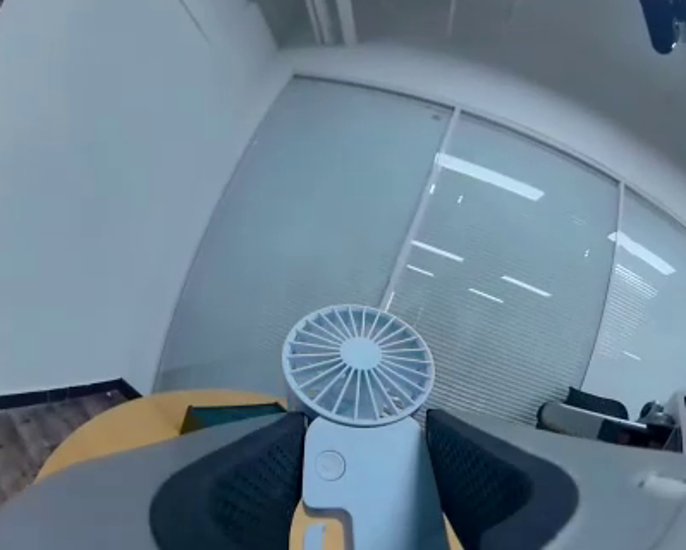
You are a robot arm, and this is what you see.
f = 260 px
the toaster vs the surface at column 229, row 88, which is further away Not in view
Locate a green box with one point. column 232, row 415
